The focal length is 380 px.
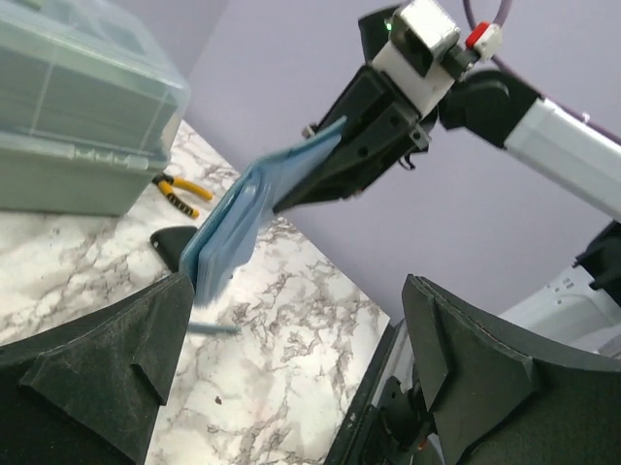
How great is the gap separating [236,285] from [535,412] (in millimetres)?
541

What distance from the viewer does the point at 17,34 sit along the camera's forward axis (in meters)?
0.31

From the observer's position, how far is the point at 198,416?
39.3 centimetres

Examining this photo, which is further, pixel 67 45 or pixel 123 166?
pixel 123 166

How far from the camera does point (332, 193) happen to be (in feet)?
1.09

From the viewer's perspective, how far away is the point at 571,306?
0.41 m

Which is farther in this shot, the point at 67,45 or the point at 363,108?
the point at 67,45

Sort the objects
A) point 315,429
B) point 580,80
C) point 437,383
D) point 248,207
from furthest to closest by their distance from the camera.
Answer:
point 580,80 → point 315,429 → point 248,207 → point 437,383

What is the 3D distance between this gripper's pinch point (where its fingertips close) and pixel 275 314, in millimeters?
451

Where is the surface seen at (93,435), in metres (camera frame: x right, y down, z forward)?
(-0.049, 0.044, 0.084)

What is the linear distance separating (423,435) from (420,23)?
489 mm

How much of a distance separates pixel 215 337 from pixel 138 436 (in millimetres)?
393

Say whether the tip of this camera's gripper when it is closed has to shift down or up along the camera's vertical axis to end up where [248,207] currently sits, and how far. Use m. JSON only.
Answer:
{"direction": "up", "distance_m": 0.035}

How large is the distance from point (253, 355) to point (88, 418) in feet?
1.43

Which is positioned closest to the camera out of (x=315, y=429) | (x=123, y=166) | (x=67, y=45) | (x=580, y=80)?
(x=67, y=45)

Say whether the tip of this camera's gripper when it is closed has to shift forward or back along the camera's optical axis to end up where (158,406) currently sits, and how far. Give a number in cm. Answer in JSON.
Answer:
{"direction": "back", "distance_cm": 3.0}

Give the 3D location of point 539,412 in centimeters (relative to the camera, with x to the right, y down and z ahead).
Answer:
(3.7, 2.9, 6.2)

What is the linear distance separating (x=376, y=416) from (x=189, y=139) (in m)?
0.67

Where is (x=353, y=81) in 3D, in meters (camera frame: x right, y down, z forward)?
(0.030, -0.117, 0.286)

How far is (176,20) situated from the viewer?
0.74 meters

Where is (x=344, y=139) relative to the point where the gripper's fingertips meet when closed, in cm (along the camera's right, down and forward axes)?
(3.1, -9.5, 14.7)

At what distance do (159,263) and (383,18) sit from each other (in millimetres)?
398

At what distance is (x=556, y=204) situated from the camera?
67.6 centimetres

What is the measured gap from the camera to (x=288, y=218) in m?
0.88

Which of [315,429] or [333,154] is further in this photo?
[315,429]

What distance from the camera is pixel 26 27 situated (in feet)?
1.03

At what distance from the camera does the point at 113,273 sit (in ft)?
1.49
